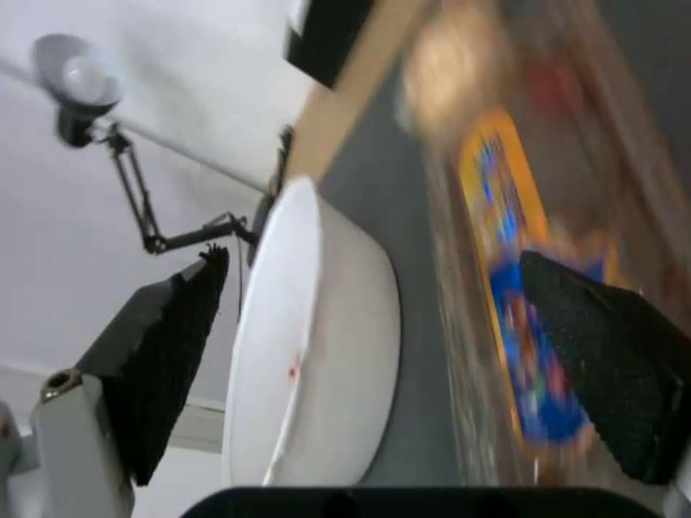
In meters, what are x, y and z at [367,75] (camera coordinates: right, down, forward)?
(0.032, -0.205, 0.526)

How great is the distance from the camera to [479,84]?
0.777ft

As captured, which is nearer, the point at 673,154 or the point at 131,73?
the point at 673,154

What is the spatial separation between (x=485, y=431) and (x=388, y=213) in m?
0.204

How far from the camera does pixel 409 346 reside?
0.286 m

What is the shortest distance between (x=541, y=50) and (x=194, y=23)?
0.677 meters

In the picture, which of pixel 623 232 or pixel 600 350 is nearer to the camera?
pixel 600 350

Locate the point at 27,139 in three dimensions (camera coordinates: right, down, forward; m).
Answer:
(-0.800, -0.220, 0.869)

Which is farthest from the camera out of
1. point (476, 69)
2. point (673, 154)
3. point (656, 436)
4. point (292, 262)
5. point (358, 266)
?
point (292, 262)

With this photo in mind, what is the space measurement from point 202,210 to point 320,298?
0.881m

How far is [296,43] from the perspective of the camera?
597 millimetres

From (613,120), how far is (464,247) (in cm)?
10.1

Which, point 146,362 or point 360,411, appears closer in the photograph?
point 146,362

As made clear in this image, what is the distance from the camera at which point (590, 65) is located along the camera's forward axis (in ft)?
0.670

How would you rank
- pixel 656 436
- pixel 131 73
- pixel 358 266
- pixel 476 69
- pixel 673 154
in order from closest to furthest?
pixel 656 436 → pixel 673 154 → pixel 476 69 → pixel 358 266 → pixel 131 73

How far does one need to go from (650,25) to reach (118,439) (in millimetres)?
262

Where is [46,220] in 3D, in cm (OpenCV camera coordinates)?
(-77.2, -6.9, 88.9)

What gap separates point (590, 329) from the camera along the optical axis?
8.7cm

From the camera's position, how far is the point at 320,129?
2.184ft

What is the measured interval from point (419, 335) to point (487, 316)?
68 millimetres

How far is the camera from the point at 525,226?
0.206 metres

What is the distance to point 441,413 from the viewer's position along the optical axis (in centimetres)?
24.0

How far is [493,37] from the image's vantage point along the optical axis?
0.238 meters
